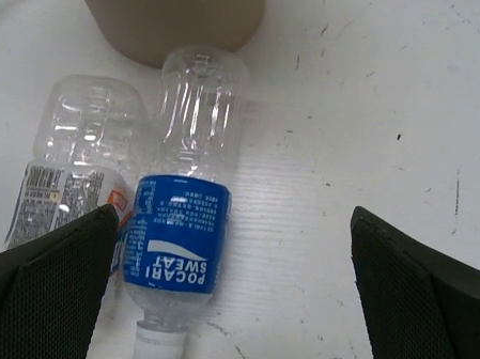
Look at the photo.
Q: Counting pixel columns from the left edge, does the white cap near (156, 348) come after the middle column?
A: no
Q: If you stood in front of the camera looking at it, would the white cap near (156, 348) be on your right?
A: yes
